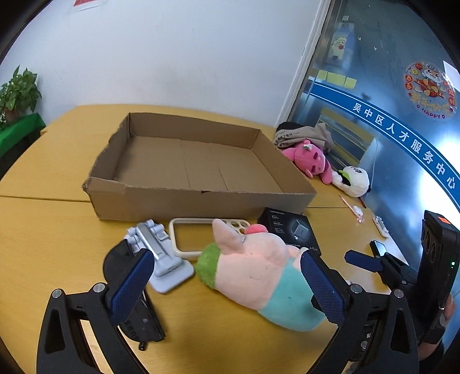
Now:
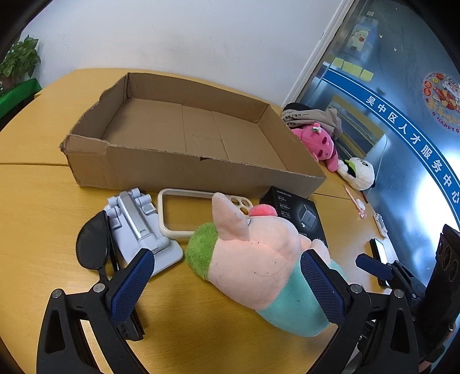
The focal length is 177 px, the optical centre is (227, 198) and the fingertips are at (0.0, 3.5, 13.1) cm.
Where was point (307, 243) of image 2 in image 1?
[295, 251]
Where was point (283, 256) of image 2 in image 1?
[272, 262]
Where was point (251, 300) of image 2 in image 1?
[251, 300]
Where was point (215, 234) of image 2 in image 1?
[218, 250]
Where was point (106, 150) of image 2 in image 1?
[125, 191]
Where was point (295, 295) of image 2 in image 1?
[287, 293]
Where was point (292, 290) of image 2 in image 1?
[283, 288]
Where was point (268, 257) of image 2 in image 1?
[260, 264]
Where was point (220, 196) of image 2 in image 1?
[218, 220]
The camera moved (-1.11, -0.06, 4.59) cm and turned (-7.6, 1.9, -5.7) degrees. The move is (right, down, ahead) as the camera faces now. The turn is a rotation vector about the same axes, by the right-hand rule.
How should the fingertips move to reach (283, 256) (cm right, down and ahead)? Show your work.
Match in image 1: (272, 262)
Lens distortion: small
Without the rotation = (272, 262) rotated by (7.6, -1.9, 5.7) degrees = (259, 240)
Shift in x = 259 - 283 = -24 px
Pixels from centre = 259 - 227 = 32 px
Depth = (focal length · move right - pixels from centre · move ahead) / shift = (177 · (-1.11) - 32 · 4.59) / (-24) = (-196.47 - 146.88) / (-24) = -343.35 / (-24) = 14.3 cm
Right of the camera ≈ 4.8 cm
Down from the camera ≈ 5.0 cm
Offset = (right, down, depth) - fingertips = (4.8, 5.0, 14.3) - (0.0, 3.5, 13.1) = (4.8, 1.5, 1.2) cm
Between the fingers? maybe
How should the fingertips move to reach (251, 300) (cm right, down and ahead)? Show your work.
Match in image 1: (251, 300)
Lens distortion: too large to triangulate
Estimated depth ≈ 14.1 cm
Right of the camera ≈ 2.2 cm
Down from the camera ≈ 9.2 cm
Offset = (right, down, depth) - fingertips = (2.2, 9.2, 14.1) - (0.0, 3.5, 13.1) = (2.2, 5.7, 1.0) cm
Between the fingers? no
